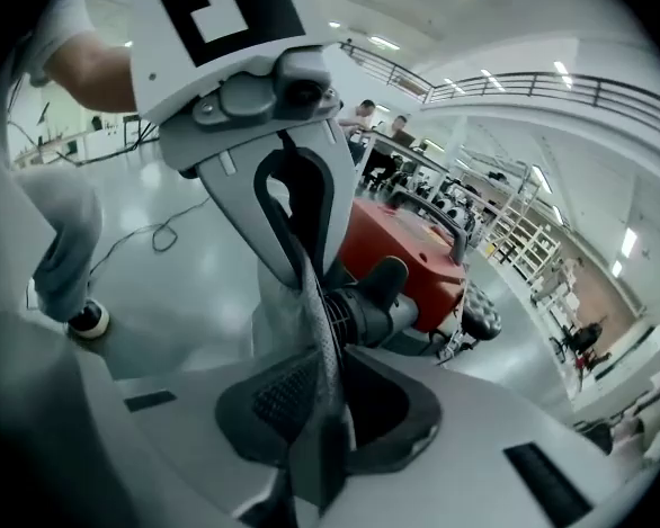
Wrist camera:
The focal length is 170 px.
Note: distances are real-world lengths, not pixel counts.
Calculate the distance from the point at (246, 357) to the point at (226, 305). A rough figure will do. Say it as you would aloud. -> seventeen centimetres
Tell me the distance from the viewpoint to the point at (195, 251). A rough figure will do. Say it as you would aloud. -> fifty-seven centimetres
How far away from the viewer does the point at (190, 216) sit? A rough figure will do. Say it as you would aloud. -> seventy centimetres
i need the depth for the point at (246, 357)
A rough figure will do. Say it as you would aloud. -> forty centimetres
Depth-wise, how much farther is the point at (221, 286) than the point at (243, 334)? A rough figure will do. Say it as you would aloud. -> eight centimetres
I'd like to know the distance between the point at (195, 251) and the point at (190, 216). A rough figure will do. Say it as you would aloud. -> twenty-eight centimetres
